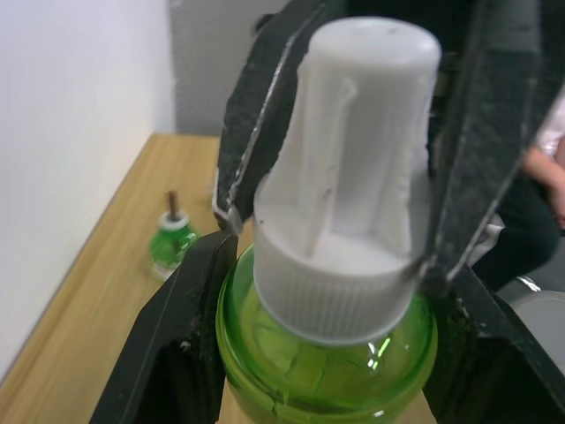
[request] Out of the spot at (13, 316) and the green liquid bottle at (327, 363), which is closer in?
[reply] green liquid bottle at (327, 363)
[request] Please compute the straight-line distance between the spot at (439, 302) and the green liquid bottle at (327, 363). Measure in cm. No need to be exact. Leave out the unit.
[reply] 3
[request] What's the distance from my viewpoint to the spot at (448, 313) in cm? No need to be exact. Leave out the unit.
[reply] 6
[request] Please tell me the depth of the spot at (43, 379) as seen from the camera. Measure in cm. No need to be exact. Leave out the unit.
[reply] 21
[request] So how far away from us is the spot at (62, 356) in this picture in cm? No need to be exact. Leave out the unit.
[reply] 23
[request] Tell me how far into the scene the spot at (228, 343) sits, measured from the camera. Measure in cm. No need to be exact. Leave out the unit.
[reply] 6
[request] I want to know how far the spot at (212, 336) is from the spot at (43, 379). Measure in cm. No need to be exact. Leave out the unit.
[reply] 22
